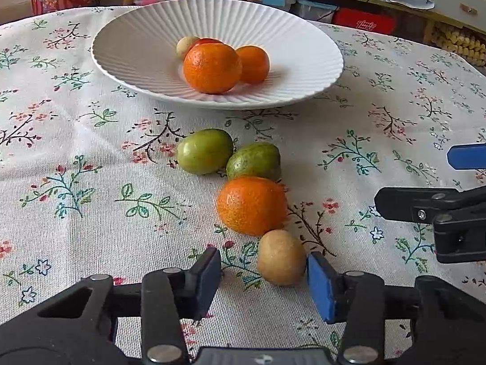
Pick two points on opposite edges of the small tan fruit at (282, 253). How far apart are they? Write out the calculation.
True size ≈ 2.8 cm
Endpoints: (282, 228), (282, 286)
Size in the image = 286 - 228 = 58 px
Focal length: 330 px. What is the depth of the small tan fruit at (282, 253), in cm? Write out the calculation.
Distance from the camera = focal length × true size / size in the image = 330 × 2.8 / 58 = 15.9 cm
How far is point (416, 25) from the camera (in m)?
1.35
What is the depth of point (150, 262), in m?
0.16
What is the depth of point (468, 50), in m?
1.35
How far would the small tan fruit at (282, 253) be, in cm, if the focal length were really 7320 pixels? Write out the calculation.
Distance from the camera = focal length × true size / size in the image = 7320 × 2.8 / 58 = 353.4 cm
